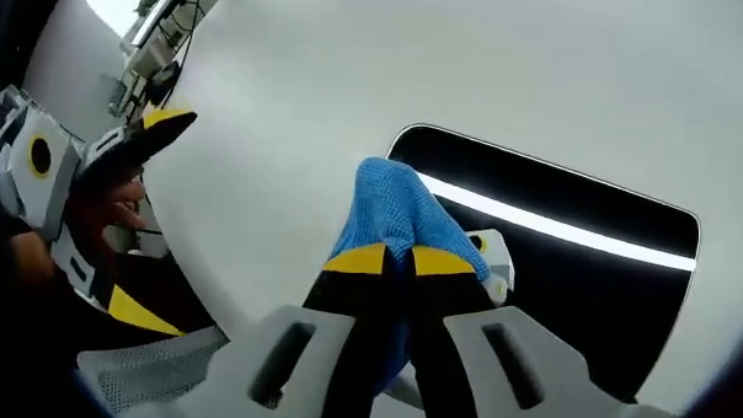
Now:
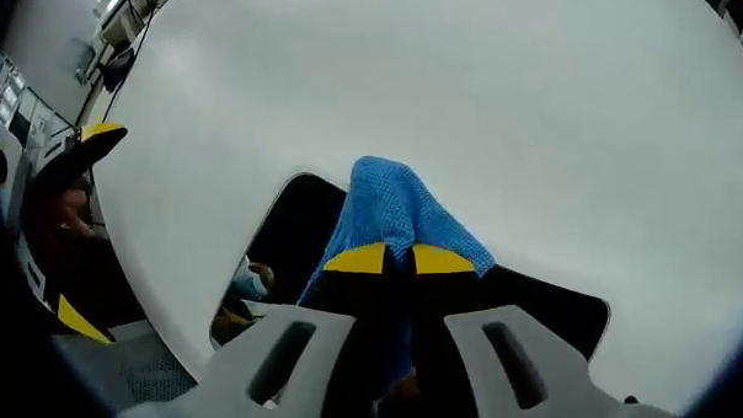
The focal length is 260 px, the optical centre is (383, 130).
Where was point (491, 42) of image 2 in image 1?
[539, 3]
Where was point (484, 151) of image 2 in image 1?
[561, 94]
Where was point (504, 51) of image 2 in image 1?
[552, 8]
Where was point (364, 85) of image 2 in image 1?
[438, 52]
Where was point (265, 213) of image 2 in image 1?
hidden
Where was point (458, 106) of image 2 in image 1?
[528, 58]
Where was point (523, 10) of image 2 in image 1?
out of view
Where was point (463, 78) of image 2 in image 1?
[525, 34]
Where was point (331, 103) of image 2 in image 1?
[409, 72]
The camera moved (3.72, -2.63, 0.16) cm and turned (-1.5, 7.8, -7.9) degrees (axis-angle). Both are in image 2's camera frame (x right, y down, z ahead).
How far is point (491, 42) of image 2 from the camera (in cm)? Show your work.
In image 1: (539, 3)
Lens distortion: too large to triangulate
Depth by eye ≈ 19.3 cm
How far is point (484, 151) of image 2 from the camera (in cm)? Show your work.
In image 1: (561, 94)
Lens distortion: too large to triangulate
Depth by eye ≈ 15.6 cm
